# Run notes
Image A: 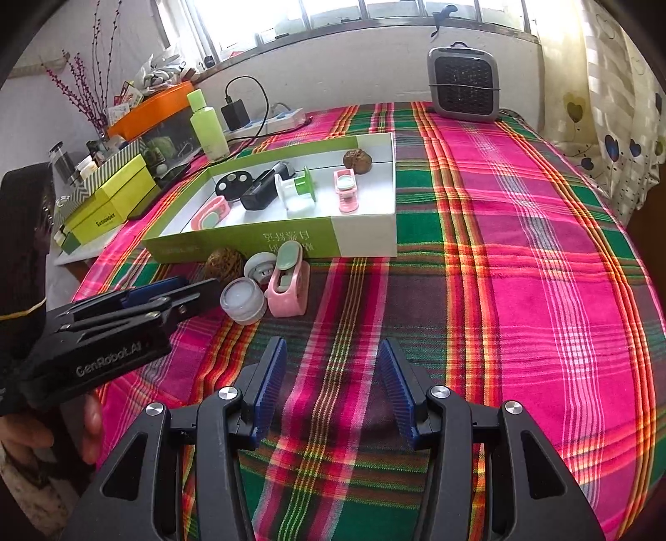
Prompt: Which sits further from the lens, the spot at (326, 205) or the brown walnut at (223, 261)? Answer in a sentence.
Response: The spot at (326, 205) is more distant.

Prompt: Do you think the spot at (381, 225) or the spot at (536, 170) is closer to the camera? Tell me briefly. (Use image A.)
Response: Going with the spot at (381, 225).

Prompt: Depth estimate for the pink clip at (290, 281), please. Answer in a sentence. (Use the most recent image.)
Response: That's 149 millimetres.

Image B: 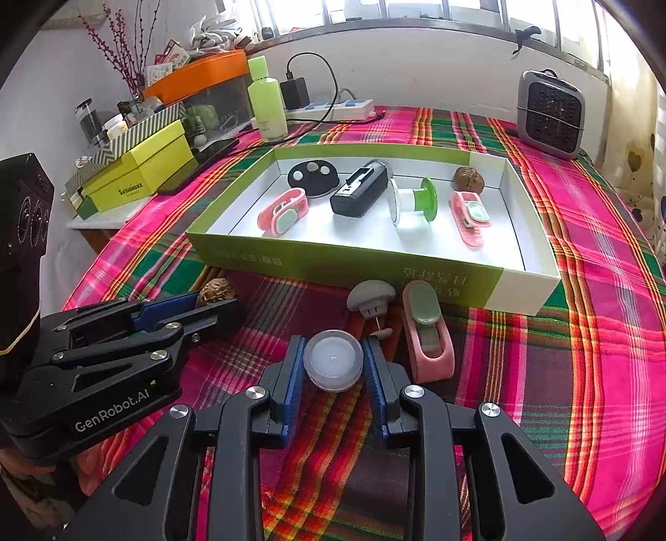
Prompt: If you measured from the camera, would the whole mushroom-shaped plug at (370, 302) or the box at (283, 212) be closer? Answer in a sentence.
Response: The whole mushroom-shaped plug is in front.

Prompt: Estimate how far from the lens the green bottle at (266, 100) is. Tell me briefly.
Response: 321 millimetres.

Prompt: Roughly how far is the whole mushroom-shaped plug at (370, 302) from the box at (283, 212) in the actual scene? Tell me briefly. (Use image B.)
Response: Just about 106 millimetres.

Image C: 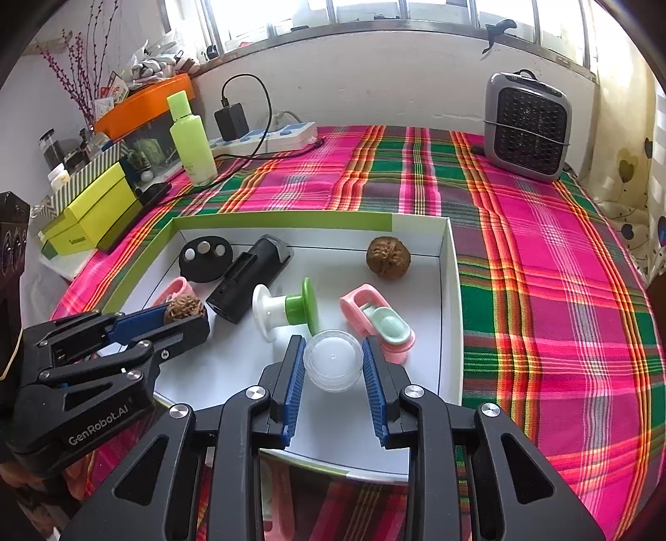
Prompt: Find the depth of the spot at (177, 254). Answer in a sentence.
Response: The spot at (177, 254) sits about 221 millimetres away.

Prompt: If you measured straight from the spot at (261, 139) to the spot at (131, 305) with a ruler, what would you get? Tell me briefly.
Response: Close to 316 millimetres.

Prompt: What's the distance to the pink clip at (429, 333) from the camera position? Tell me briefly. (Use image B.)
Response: Estimated at 109 millimetres.

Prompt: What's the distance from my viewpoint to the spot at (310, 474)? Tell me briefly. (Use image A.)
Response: 92 millimetres.

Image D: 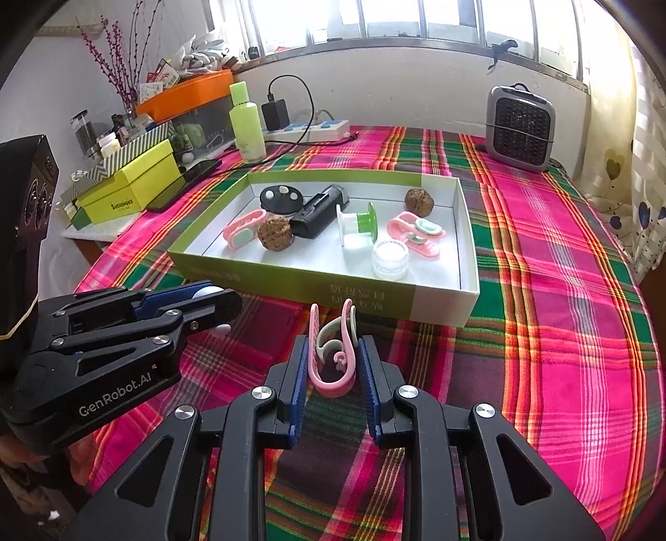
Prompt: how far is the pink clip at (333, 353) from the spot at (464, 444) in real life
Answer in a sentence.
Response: My estimate is 74 millimetres.

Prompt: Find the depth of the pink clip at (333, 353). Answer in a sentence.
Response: The camera is 121 millimetres from the pink clip at (333, 353).

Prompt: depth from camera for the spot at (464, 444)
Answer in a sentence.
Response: It's 61 millimetres away.

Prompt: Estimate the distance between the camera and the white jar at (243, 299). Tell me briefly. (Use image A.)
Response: 151 millimetres or so.

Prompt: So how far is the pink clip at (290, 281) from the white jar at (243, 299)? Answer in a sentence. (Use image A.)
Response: They're about 31 millimetres apart.

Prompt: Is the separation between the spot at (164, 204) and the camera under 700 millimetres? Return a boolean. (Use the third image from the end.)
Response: true

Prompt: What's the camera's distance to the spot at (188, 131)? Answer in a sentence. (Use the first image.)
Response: I'd say 555 millimetres.

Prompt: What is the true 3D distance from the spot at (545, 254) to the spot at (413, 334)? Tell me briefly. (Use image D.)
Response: Best guess: 164 millimetres.

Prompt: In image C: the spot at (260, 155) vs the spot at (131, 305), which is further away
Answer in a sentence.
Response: That would be the spot at (260, 155).

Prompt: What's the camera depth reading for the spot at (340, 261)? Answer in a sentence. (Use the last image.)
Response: That's 204 millimetres.

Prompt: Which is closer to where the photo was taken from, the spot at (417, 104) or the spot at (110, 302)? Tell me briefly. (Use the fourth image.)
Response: Looks like the spot at (110, 302).

